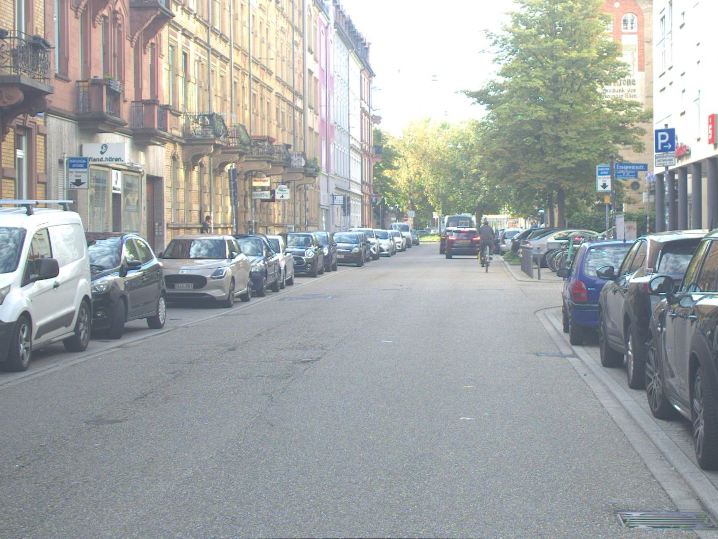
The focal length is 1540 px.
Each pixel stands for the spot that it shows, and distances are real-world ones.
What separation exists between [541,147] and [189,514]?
56976 millimetres

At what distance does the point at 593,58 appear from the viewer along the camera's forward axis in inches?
2454

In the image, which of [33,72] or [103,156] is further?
[103,156]

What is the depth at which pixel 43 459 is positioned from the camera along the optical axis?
10.3 m

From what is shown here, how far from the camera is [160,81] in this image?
4555cm

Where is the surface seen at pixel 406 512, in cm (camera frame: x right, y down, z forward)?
(26, 131, 837)

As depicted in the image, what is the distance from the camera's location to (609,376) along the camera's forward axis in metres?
16.4

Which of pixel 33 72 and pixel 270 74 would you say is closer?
pixel 33 72

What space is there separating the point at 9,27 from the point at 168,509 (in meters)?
24.6

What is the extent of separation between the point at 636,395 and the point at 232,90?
45.4 m

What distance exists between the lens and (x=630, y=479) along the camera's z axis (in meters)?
9.62

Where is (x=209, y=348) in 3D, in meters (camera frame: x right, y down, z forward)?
(-1.87, 0.98, 19.22)

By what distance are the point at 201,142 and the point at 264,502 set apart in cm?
4315

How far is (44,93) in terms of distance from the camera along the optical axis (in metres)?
31.5

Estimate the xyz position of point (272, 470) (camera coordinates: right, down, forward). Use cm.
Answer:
(-55, 126, 974)

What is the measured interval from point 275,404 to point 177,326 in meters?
11.2

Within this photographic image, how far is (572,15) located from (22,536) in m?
57.8

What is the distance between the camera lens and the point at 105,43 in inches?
1540

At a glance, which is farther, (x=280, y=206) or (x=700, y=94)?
(x=280, y=206)

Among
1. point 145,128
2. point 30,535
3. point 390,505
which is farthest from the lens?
point 145,128

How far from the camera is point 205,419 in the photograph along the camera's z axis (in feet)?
40.1

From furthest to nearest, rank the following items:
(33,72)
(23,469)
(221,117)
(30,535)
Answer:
(221,117) → (33,72) → (23,469) → (30,535)

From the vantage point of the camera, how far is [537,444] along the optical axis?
36.3 feet
